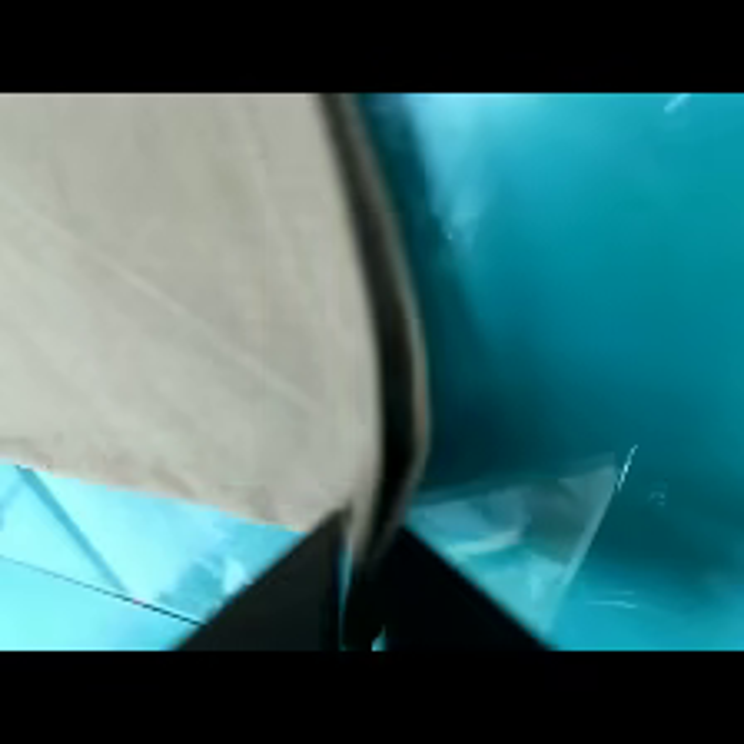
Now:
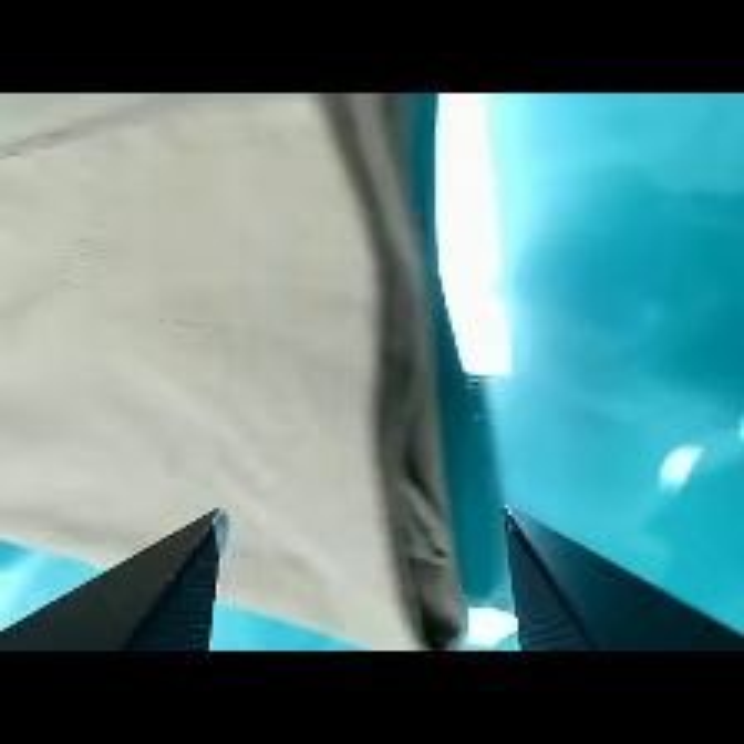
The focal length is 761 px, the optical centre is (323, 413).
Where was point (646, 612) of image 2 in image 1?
on the gripper
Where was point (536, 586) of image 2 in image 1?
on the gripper
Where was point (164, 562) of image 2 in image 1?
on the gripper
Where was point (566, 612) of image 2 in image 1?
on the gripper
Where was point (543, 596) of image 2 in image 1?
on the gripper
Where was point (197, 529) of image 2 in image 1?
on the gripper
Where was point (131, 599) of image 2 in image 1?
on the gripper
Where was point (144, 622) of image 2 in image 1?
on the gripper
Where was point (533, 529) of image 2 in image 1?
on the gripper
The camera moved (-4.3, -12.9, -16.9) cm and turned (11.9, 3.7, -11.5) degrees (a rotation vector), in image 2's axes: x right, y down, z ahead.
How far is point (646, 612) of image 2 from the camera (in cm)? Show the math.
In image 1: it moves with the camera, so can't triangulate
Depth by eye ≈ 11.3 cm
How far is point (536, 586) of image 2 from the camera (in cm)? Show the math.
In image 1: it moves with the camera, so can't triangulate
Depth by eye ≈ 14.3 cm
